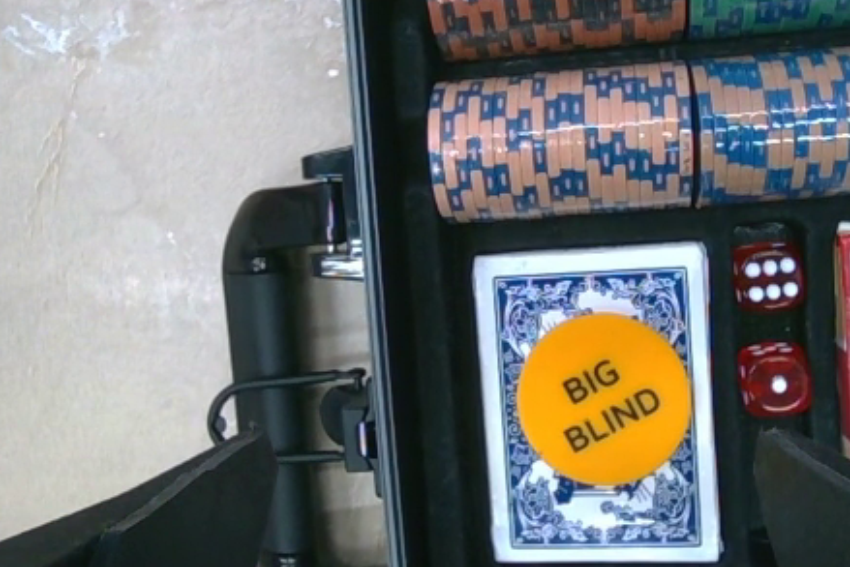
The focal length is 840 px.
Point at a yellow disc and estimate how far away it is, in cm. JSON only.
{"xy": [601, 380], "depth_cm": 23.6}
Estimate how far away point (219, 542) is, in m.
0.12
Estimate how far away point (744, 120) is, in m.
0.21
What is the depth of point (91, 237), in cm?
28.4
